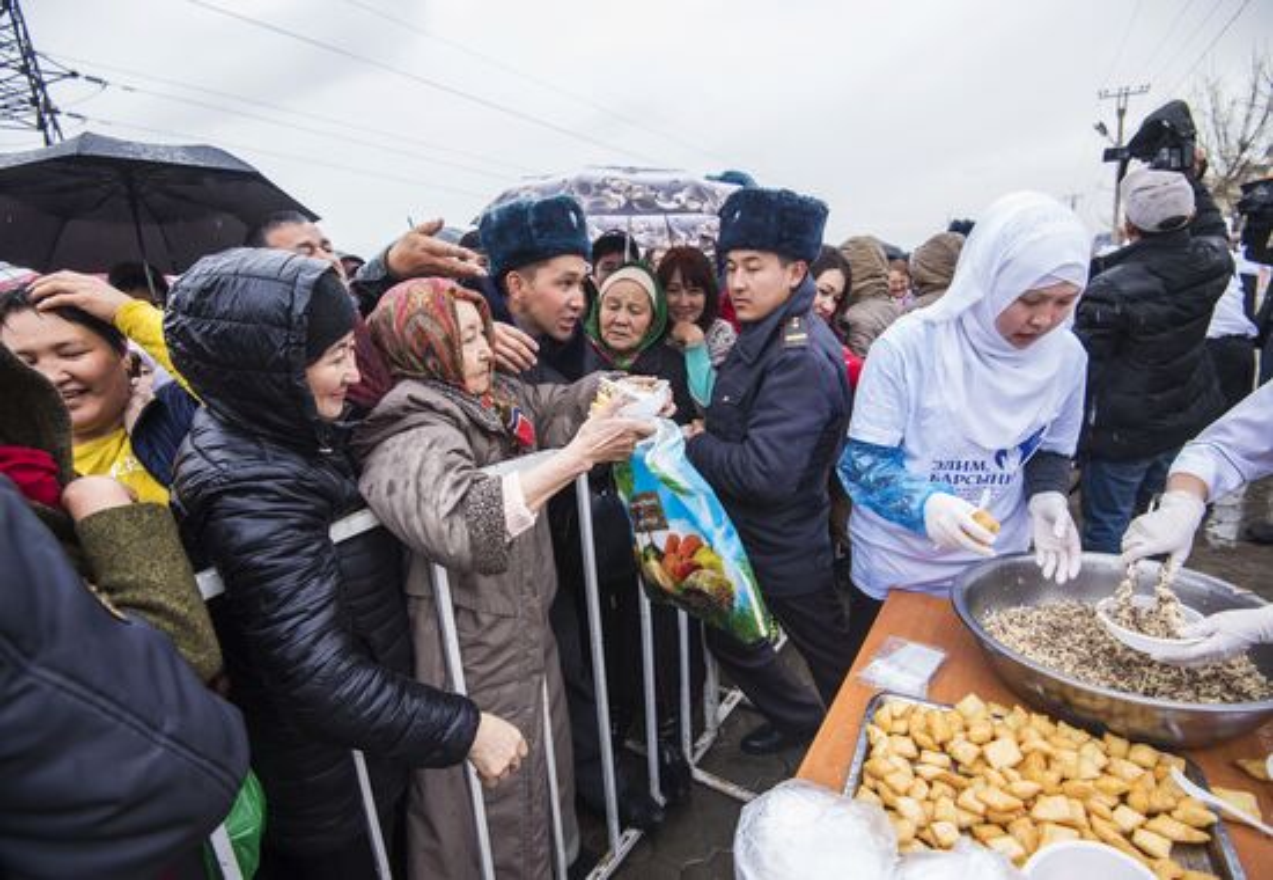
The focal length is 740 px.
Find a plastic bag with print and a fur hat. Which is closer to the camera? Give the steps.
Plastic bag with print: pixel (688, 540), depth ≈ 133.2 cm
Fur hat: pixel (533, 232), depth ≈ 168.1 cm
Compare the depths: 133.2 < 168.1
Closer: plastic bag with print
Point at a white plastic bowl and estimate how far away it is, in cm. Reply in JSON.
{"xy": [1142, 638], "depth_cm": 102.1}
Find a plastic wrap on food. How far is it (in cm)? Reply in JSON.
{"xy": [903, 668], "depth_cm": 115.8}
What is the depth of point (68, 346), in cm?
122.3
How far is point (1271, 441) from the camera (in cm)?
127.4
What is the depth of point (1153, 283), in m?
2.349
